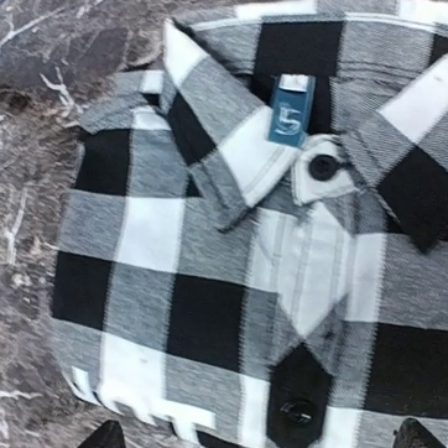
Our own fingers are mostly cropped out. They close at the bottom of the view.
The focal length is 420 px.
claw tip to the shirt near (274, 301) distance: 0.07 meters
